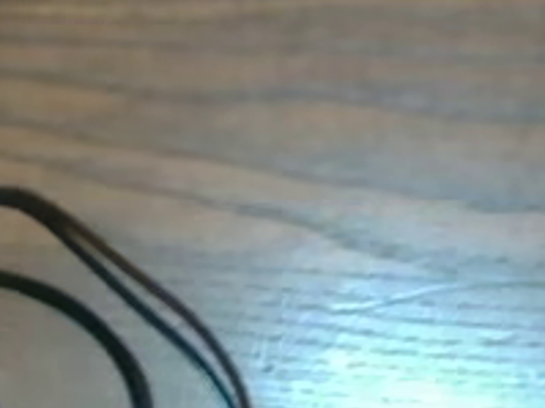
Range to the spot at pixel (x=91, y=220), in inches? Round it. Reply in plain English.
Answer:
Around 12 inches.
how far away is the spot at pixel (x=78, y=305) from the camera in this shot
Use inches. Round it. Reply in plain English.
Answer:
Approximately 13 inches.
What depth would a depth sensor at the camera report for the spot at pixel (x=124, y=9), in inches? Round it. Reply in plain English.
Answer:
I'd estimate 11 inches.
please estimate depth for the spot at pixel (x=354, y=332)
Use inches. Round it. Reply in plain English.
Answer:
Looks like 11 inches.
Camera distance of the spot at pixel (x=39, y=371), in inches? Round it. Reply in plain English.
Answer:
Around 13 inches.
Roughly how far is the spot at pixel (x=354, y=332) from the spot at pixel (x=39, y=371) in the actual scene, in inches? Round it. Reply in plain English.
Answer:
Roughly 5 inches in a straight line.
